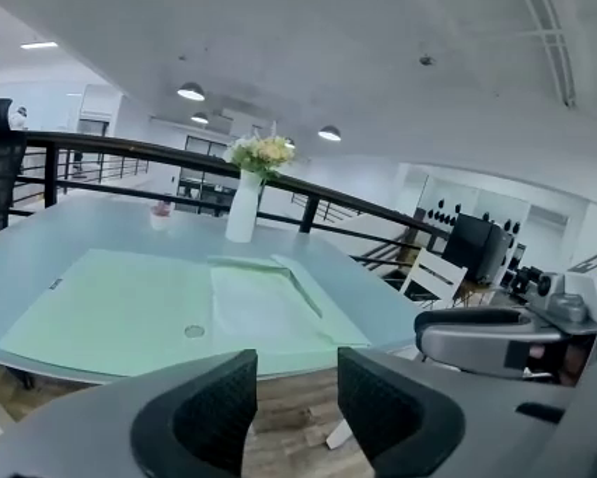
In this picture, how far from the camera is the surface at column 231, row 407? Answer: 8.0 cm
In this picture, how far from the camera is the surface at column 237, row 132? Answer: 578.6 cm
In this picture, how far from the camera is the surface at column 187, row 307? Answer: 31.9 cm
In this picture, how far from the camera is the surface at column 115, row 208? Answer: 63.7 cm
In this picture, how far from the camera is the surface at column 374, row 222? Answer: 341.2 cm
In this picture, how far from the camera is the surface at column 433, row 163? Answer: 331.9 cm
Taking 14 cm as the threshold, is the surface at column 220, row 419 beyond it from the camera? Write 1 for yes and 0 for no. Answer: 0
